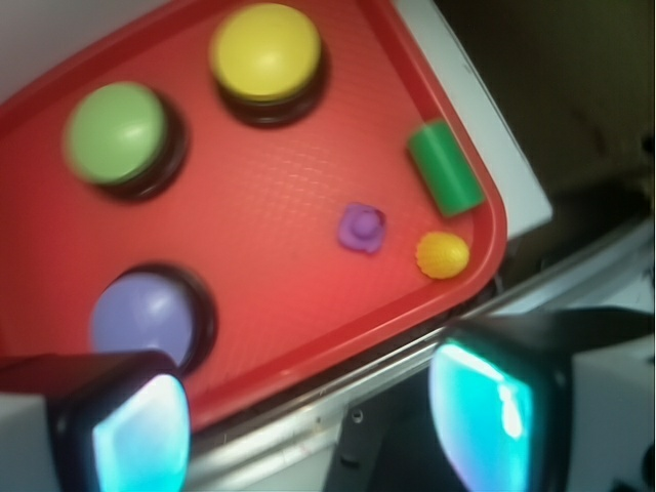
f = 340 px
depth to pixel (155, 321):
22 cm
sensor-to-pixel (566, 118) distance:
24 cm
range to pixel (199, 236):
25 cm
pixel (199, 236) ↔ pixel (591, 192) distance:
30 cm
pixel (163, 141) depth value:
23 cm
